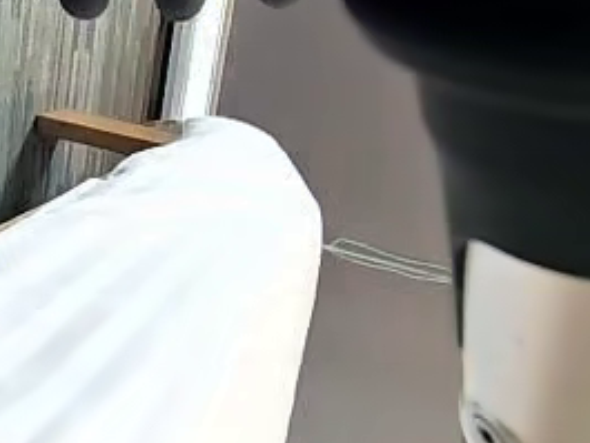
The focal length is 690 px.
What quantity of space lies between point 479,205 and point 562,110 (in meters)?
0.02

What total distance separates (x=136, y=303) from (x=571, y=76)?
46.0 centimetres

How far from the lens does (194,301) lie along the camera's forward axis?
20.75 inches

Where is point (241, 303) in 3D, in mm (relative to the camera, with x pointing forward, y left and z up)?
(552, 43, -64)

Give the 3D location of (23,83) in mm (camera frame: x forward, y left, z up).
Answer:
(1083, 447, 227)

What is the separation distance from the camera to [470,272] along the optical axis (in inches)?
3.36

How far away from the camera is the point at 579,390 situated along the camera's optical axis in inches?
3.35

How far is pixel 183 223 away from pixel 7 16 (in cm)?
55.8

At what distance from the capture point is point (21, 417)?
1.128 feet

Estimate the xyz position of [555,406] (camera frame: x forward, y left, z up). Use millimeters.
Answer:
(88, -29, -21)

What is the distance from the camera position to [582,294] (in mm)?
78

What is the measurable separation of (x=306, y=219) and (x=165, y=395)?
41.0 cm

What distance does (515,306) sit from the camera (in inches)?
3.26

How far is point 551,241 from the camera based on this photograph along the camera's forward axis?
0.07 m

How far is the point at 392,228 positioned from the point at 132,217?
33.79 inches

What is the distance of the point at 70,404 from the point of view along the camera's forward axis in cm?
36.8

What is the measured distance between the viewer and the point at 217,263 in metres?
0.60
